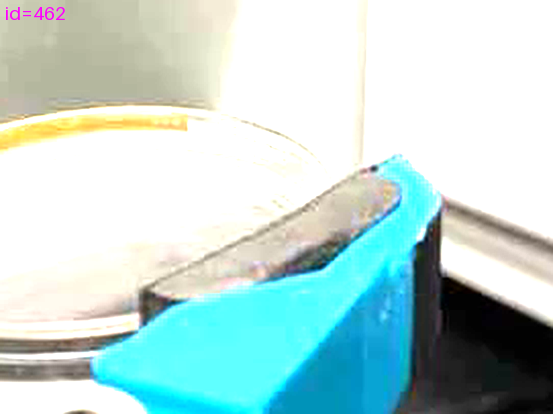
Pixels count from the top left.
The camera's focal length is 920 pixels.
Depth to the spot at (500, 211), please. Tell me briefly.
About 38.5 centimetres from the camera.
